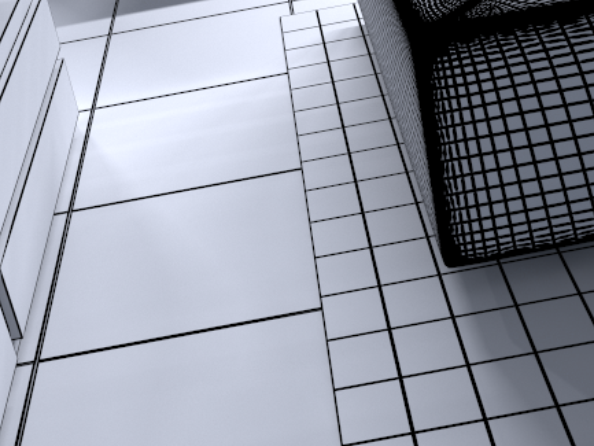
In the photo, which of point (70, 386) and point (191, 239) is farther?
point (191, 239)

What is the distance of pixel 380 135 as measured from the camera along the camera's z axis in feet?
9.72

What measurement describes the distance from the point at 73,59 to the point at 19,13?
89 cm

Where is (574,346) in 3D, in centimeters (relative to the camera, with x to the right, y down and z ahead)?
(48, 21, 212)

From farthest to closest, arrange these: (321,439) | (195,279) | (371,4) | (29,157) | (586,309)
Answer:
(371,4), (29,157), (195,279), (586,309), (321,439)

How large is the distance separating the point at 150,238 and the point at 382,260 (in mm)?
565

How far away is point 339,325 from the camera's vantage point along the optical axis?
230cm

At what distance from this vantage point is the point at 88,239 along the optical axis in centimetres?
277

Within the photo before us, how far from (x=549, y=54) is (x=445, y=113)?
21cm

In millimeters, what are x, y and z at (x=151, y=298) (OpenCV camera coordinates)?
(-297, 153, 2505)

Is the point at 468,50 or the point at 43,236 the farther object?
the point at 43,236

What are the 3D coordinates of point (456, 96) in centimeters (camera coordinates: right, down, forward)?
(28, -22, 210)

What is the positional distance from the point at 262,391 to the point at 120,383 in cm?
28

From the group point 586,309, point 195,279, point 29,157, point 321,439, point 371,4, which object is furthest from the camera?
point 371,4

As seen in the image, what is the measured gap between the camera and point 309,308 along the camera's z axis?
7.79 feet

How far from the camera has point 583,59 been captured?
2080mm

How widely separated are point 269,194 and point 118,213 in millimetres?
361

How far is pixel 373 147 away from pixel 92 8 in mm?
1691

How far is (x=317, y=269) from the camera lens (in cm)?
248

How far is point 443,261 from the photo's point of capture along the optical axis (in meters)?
2.27

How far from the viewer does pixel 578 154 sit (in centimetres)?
217

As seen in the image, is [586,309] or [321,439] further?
[586,309]

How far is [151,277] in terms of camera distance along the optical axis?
101 inches
